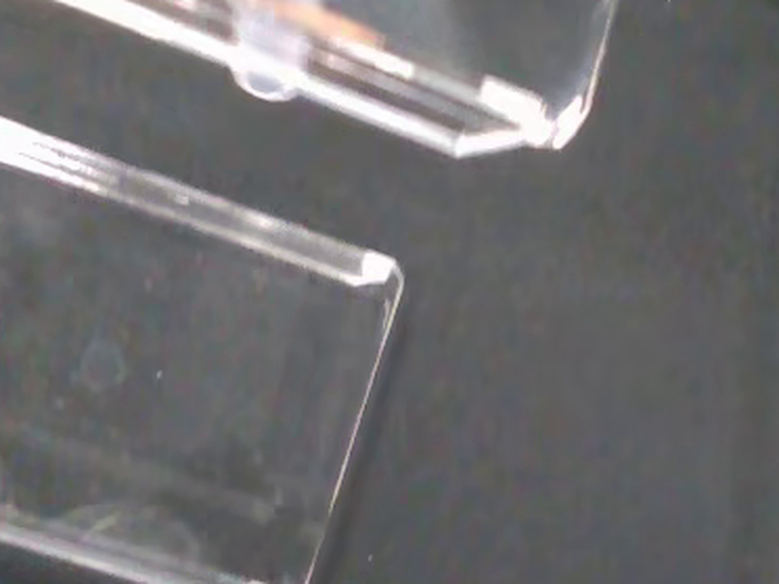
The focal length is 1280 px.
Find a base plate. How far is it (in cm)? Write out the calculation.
Pixel: (139, 417)
Endpoints: (44, 553), (158, 179)
Apparent size = sqrt((158 - 44)^2 + (553 - 179)^2) = 391 px
True size ≈ 10.3 cm
Distance from the camera = focal length * true size / apparent size = 1280 * 10.3 / 391 = 33.7 cm
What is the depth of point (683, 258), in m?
0.393
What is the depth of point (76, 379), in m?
0.310
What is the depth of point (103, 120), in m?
0.347
